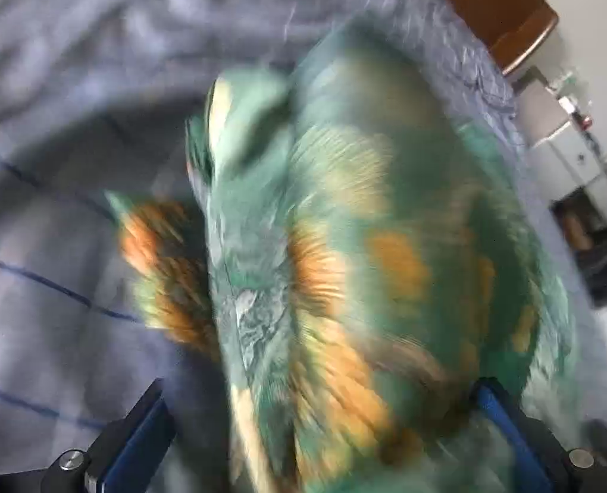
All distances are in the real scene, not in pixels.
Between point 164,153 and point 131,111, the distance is 2.4 cm.
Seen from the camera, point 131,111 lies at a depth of 13.4 cm.
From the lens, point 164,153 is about 14.2 cm away.
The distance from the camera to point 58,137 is 10.8 cm.
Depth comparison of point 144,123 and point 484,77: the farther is point 484,77.
